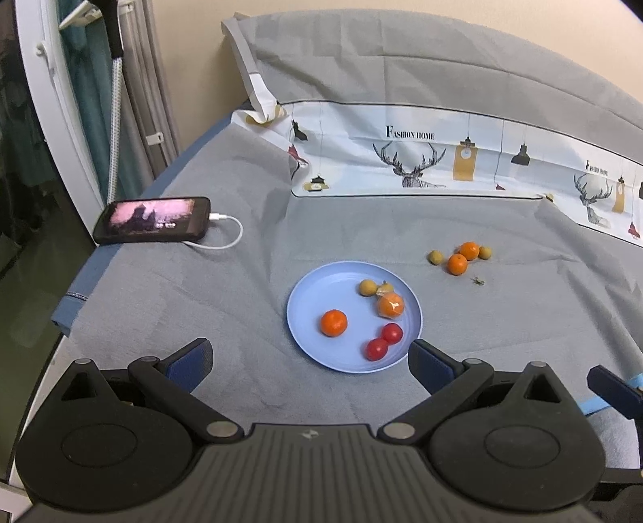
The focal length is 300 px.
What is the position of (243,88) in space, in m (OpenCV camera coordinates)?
(-0.249, -0.561, 0.838)

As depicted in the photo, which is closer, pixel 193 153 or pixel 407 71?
pixel 193 153

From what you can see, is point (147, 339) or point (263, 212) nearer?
point (147, 339)

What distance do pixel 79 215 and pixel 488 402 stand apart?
1.22m

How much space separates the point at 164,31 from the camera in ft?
2.24

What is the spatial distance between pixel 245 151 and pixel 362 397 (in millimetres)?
429

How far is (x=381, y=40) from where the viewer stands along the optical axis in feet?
1.83

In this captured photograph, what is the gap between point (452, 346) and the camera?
1.341 feet

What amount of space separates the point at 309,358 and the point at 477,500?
369 mm

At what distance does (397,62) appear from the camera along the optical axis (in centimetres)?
58.0

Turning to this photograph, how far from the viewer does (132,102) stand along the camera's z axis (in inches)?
25.97

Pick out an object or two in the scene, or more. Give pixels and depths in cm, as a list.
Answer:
- phone (152,219): 34.0 cm
- wrapped orange fruit (390,304): 42.7 cm
- tangerine (334,322): 40.7 cm
- small stem scrap (477,281): 49.6 cm
- blue plate (312,292): 46.4 cm

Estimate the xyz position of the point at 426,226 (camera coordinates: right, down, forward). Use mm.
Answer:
(216, -72, 593)

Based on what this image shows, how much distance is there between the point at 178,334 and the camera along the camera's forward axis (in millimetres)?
283

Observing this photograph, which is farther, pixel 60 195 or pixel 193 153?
pixel 60 195

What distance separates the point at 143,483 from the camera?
0.04m

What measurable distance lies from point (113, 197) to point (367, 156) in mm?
663

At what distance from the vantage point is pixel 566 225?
556mm
